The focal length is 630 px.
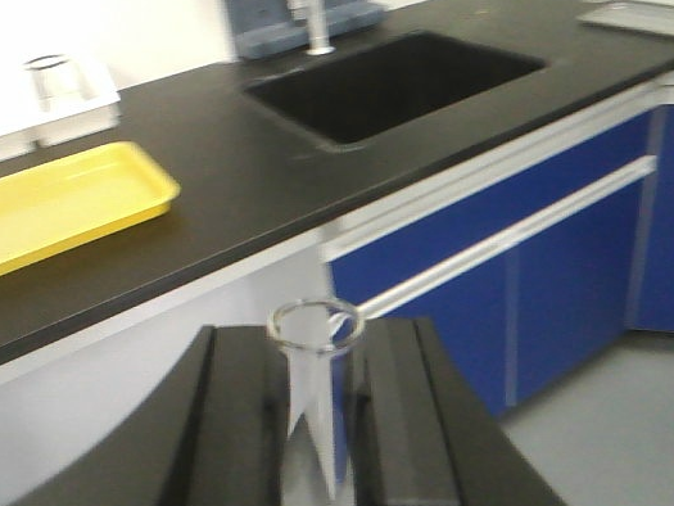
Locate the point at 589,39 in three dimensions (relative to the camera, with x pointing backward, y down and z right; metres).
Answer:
(-1.291, -0.436, 0.514)

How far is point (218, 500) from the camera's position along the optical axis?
81 mm

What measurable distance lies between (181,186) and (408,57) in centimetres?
76.6

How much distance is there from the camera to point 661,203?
136.5 cm

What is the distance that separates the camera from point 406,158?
37.53 inches

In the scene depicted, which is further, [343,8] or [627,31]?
[343,8]

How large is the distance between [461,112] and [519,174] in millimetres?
145

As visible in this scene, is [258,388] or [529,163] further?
[529,163]

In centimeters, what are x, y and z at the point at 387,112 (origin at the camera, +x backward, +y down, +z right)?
(-152.8, -34.3, 12.3)

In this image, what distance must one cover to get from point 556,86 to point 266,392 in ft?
3.717

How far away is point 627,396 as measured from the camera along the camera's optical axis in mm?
1500

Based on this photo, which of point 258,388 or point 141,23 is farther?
point 141,23

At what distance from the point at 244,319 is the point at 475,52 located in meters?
0.819

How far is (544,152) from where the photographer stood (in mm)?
1100

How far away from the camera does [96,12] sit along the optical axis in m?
1.270

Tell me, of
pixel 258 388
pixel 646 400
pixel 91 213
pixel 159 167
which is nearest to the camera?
pixel 258 388

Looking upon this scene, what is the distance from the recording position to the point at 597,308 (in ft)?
4.766

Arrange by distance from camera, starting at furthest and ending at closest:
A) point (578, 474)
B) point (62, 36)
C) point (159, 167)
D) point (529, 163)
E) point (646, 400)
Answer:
1. point (646, 400)
2. point (578, 474)
3. point (62, 36)
4. point (529, 163)
5. point (159, 167)

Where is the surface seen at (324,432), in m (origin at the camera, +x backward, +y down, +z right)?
(-0.102, 0.028, -0.002)

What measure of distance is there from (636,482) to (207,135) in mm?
1082

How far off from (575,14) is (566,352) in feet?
2.497

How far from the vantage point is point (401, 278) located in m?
1.034

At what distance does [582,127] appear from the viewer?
1.130m
